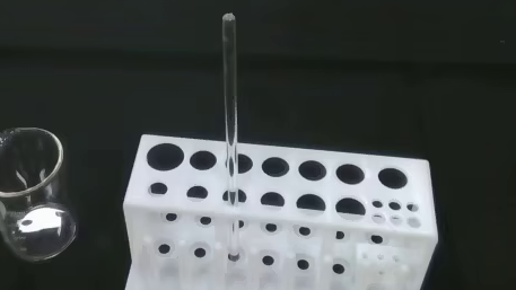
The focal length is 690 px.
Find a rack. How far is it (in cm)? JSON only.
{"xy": [280, 258], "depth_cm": 56.2}
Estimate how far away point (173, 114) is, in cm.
69.9
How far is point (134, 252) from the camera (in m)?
0.553
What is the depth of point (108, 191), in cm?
63.1
